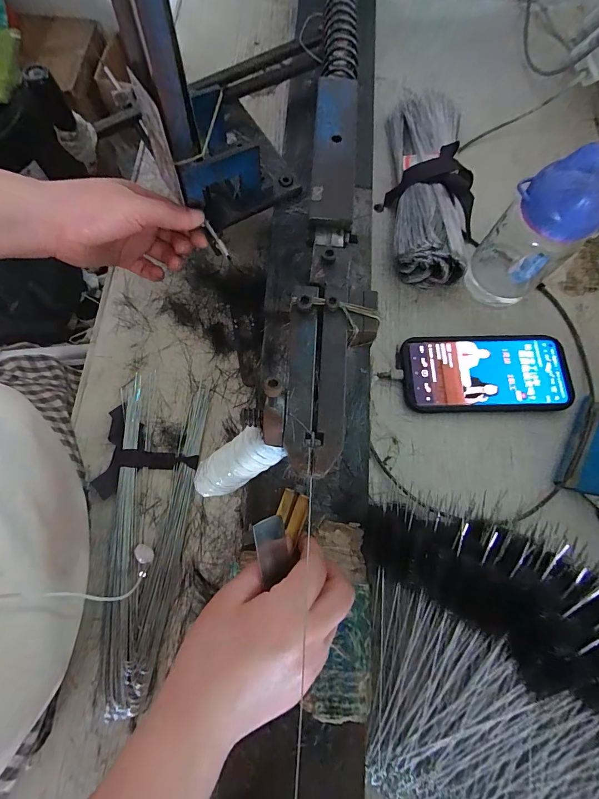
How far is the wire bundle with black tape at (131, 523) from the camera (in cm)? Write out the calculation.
Edge pixels: (191, 394), (136, 717)
Real size parallel to the image plane ≈ 29.5 cm
Size in pixels = sqrt((191 - 136)^2 + (717 - 394)^2) = 328 px
Focal length ≈ 360 px
Depth = focal length * real size / size in pixels = 360 * 29.5 / 328 = 32.4 cm
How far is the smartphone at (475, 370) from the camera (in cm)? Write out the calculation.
Edge pixels: (402, 376), (569, 372)
Real size parallel to the image plane ≈ 17.1 cm
Size in pixels = sqrt((569 - 402)^2 + (376 - 372)^2) = 167 px
Depth = focal length * real size / size in pixels = 360 * 17.1 / 167 = 36.9 cm
